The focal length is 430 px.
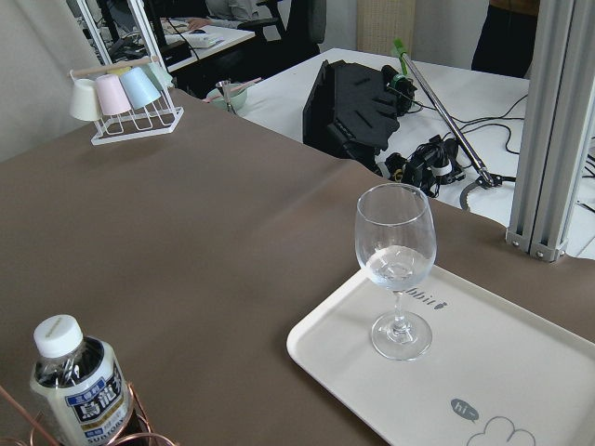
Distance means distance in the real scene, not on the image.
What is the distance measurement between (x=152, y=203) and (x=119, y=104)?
1.139 ft

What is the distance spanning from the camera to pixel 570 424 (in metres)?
0.399

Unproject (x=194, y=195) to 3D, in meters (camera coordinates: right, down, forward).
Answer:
(-0.205, -0.051, 0.847)

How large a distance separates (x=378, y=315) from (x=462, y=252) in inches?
6.16

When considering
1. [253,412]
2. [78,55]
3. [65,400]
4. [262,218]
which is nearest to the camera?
[65,400]

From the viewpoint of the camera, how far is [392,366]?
1.575 feet

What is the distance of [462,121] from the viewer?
1.087 metres

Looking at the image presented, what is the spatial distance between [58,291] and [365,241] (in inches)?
21.65

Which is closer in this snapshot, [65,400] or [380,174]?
[65,400]

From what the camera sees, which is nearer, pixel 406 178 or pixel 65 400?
pixel 65 400

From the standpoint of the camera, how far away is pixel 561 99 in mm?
435

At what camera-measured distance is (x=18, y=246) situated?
82.2cm

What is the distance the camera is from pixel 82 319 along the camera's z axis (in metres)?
0.636

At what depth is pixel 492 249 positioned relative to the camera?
58.3 centimetres

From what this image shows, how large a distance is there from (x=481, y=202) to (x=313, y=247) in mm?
370

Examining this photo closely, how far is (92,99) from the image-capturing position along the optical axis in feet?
3.454

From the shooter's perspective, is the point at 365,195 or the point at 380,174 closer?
the point at 365,195

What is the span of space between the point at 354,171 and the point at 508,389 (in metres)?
0.458

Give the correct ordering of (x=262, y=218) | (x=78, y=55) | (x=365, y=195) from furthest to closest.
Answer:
(x=78, y=55), (x=262, y=218), (x=365, y=195)

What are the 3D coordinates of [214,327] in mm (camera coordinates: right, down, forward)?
(-113, 142, 574)

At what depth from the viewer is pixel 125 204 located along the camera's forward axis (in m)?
0.868

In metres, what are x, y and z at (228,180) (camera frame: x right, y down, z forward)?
(-0.142, -0.083, 0.867)

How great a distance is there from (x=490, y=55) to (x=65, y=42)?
1.557 m
